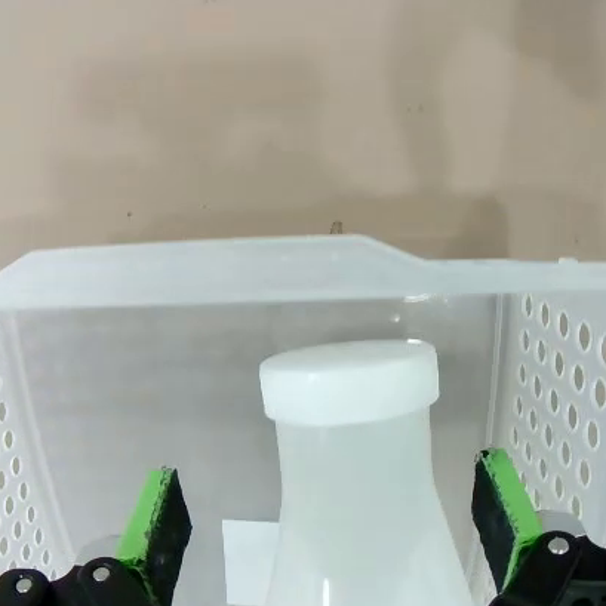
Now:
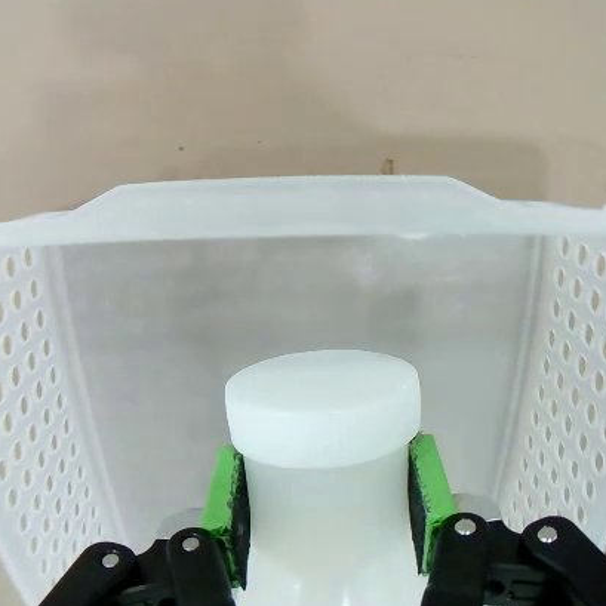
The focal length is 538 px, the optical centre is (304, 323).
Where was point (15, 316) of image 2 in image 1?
out of view
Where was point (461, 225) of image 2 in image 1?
[378, 288]
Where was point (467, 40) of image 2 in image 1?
[417, 93]
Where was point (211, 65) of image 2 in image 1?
[156, 130]
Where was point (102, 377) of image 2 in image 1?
[59, 443]
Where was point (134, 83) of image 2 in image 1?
[83, 149]
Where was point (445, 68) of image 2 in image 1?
[394, 124]
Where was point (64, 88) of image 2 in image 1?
[18, 154]
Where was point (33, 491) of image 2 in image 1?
out of view
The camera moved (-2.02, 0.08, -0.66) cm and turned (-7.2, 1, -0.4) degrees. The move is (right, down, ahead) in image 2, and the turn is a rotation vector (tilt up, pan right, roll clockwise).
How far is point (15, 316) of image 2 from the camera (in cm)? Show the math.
Match in image 1: out of view, so can't triangulate
Depth ≈ 16.5 cm
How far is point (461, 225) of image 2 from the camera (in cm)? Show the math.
Match in image 1: (378, 288)
Lens distortion: too large to triangulate
Depth ≈ 10.8 cm
